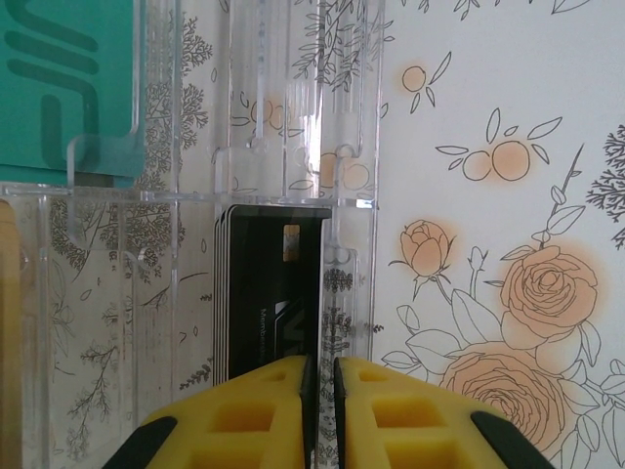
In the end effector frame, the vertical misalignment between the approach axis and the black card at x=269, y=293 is 0.4 inches up.
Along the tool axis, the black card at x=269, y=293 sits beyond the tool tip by 0.8 inches.
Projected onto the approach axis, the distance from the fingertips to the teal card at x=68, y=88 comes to 1.3 inches.
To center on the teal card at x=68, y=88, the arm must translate left.
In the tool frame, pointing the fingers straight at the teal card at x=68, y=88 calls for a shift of 2.5 inches left and 2.5 inches up.
